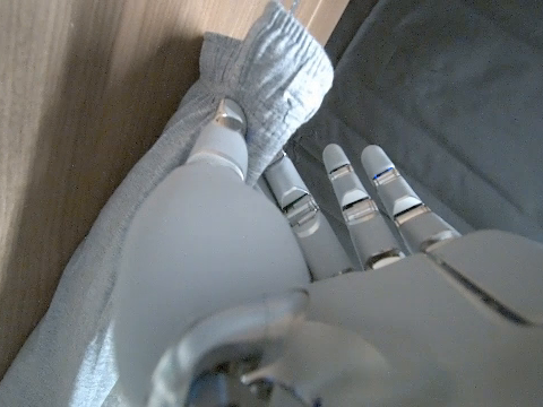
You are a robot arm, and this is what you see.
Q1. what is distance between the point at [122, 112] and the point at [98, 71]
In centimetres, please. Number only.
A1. 5

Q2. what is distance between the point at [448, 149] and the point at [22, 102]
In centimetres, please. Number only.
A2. 71

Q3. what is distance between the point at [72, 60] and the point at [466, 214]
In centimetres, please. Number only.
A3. 74

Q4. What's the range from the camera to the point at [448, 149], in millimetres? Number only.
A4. 589

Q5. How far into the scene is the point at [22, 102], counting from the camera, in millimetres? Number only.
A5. 169

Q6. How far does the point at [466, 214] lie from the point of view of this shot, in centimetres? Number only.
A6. 60

